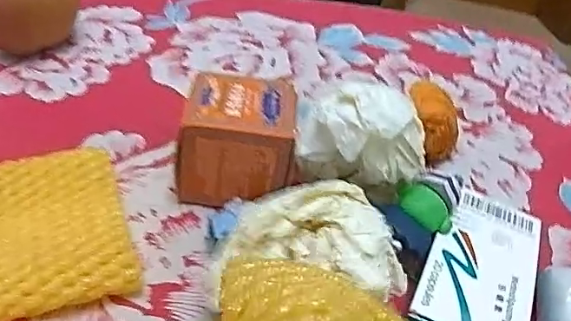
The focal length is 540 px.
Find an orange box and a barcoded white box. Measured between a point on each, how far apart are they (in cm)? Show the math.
Orange box: pixel (237, 131), depth ≈ 20.9 cm
Barcoded white box: pixel (473, 299), depth ≈ 20.4 cm
Offset across the image ≈ 11.5 cm
Depth offset = 20.9 - 20.4 = 0.5 cm
Distance = sqrt(offset across the image^2 + depth offset^2) = sqrt(11.5^2 + 0.5^2) = 11.5 cm
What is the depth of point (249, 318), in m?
0.123
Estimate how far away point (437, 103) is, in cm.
29.5
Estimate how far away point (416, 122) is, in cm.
21.3
